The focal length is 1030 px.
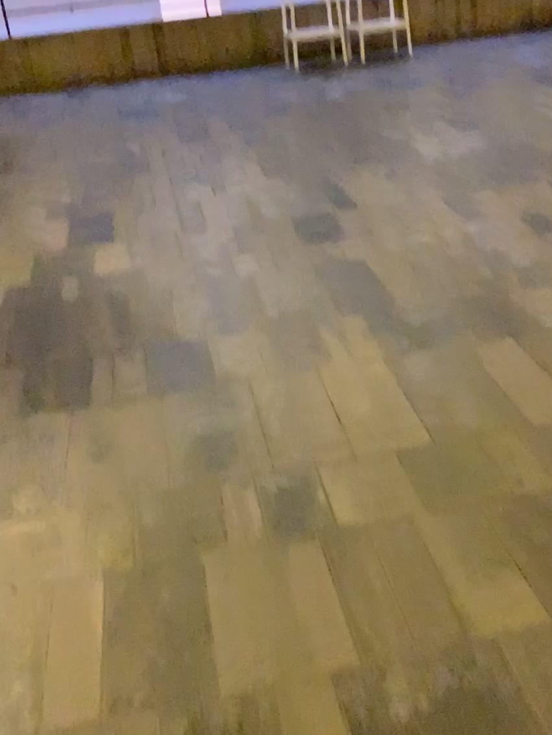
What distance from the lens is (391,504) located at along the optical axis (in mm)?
2308

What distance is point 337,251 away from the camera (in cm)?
412

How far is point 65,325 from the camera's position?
3593mm

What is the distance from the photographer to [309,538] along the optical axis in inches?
87.6

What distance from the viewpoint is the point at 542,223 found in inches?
163

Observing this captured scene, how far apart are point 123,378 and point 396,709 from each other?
5.47ft

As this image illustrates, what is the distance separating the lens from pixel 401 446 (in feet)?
8.40

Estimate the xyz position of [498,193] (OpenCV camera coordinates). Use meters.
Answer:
(0.98, -0.77, 4.54)

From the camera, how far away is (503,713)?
1.65m

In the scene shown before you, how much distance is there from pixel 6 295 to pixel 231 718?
8.31 ft

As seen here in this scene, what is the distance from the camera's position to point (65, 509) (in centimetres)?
244

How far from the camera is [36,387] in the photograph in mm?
3126

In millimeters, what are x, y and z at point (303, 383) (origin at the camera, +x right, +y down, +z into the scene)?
(81, 46, 2991)

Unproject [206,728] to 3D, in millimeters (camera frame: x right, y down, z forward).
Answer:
(-117, 608, 1731)

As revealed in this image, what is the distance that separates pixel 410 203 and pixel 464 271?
3.07 ft

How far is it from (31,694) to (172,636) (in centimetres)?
28
